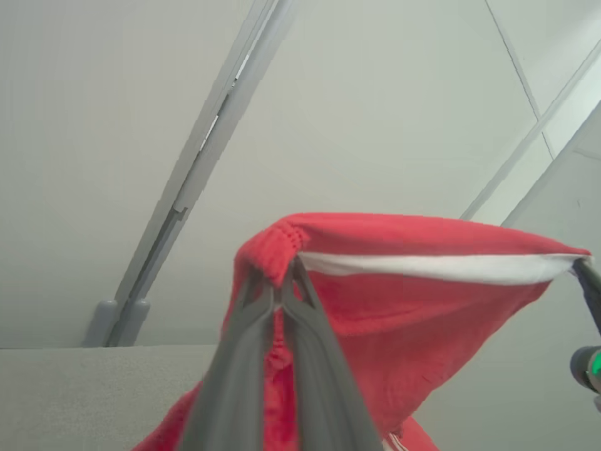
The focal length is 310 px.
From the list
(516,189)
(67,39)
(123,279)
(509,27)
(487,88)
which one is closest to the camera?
(67,39)

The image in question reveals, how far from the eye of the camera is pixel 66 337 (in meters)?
0.655

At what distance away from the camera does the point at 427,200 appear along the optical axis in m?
1.057

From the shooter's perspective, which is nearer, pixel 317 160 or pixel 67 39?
pixel 67 39

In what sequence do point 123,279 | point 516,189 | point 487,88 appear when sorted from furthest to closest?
point 516,189, point 487,88, point 123,279

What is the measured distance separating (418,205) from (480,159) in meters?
0.268

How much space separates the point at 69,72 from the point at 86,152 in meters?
0.123

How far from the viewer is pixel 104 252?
0.593m

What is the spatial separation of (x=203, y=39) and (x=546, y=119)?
112.6cm

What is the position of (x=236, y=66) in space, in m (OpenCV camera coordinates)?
(-0.112, -0.280, 0.534)

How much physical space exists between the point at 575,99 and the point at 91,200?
4.483 feet

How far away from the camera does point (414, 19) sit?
650mm

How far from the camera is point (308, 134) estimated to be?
68.5 cm

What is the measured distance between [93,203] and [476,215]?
1188 mm

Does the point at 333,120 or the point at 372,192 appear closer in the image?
the point at 333,120

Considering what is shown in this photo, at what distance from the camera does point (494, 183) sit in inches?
45.24

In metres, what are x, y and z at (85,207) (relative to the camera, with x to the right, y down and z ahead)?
(-0.382, -0.031, 0.526)

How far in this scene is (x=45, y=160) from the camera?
1.491ft

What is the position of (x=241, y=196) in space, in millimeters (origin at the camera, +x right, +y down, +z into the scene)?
(-132, -64, 690)

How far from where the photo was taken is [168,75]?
48.3 cm

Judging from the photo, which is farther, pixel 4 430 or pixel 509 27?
pixel 509 27

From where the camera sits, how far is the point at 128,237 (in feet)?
1.978

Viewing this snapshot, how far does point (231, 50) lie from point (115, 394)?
20.96 inches
